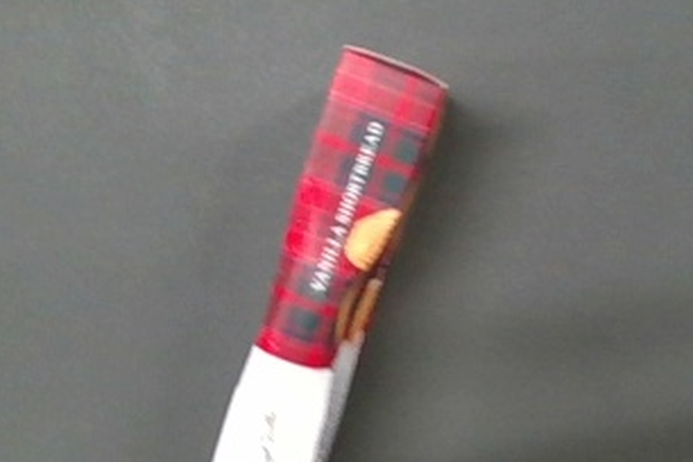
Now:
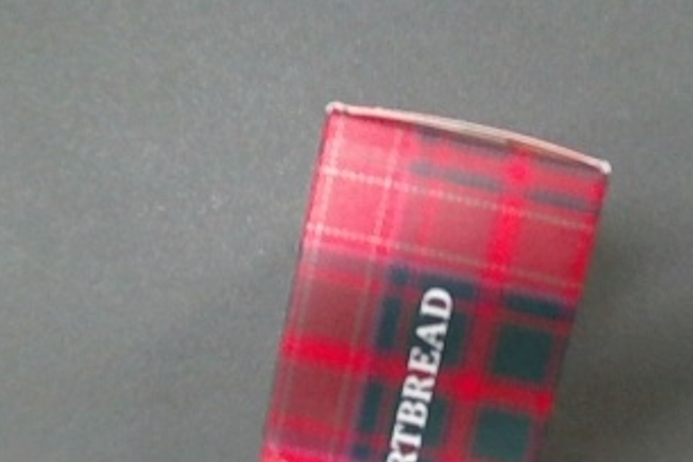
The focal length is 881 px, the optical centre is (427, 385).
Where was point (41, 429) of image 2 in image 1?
[163, 179]
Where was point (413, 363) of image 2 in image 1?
[362, 149]
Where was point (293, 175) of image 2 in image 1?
[317, 62]
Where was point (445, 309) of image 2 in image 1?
[377, 130]
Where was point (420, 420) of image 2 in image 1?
[362, 171]
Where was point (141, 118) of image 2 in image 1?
[240, 18]
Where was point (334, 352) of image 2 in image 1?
[334, 140]
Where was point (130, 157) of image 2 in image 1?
[231, 38]
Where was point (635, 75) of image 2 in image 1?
[501, 38]
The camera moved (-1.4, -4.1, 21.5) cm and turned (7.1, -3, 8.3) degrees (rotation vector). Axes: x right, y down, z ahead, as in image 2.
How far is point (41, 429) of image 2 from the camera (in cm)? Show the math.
Same point in image 1: (163, 179)
Lens distortion: small
Corrected for the turn = (163, 179) rotated by (-7.1, 3, -8.3) degrees = (199, 329)
Parallax in x = 199 − 41 = 158 px
Pixels from centre = 199 − 427 = -228 px
Depth = (focal length × move right − pixels from centre × move ahead) / parallax = (881 × (-1.4) − (-228) × 21.5) / 158 = (-1233.4 − (-4902)) / 158 = 3668.6 / 158 = 23.2 cm
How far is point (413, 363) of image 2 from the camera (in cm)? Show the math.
Same point in image 1: (362, 149)
Lens distortion: small
Corrected for the turn = (362, 149) rotated by (-7.1, 3, -8.3) degrees = (384, 271)
Parallax in y = 271 − 363 = -92 px
Pixels from centre = 271 − 385 = -114 px
Depth = (focal length × move down − pixels from centre × move ahead) / parallax = (881 × (-4.1) − (-114) × 21.5) / (-92) = (-3612.1 − (-2451)) / (-92) = -1161.1 / (-92) = 12.6 cm
